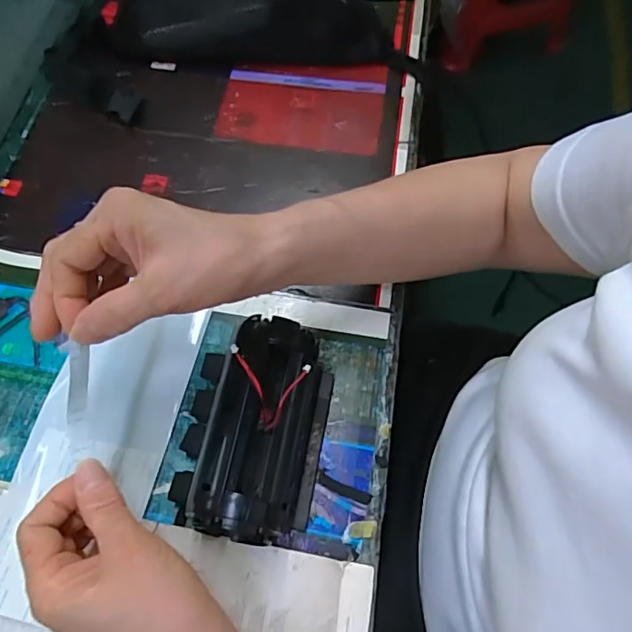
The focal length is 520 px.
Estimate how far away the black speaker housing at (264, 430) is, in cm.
35.4
